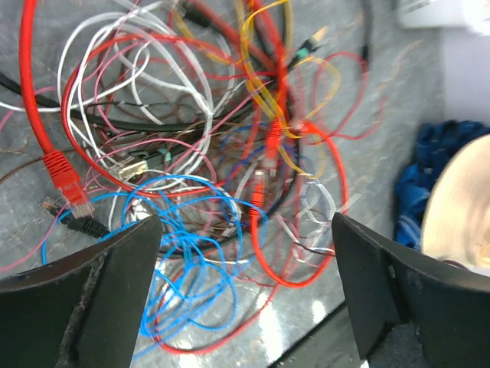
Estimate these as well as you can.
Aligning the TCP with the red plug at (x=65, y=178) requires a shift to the left.
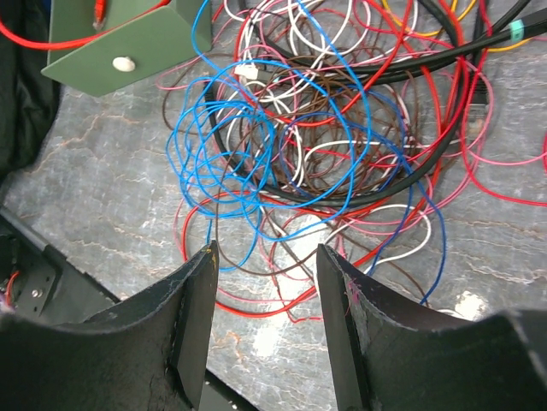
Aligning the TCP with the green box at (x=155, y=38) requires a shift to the left.
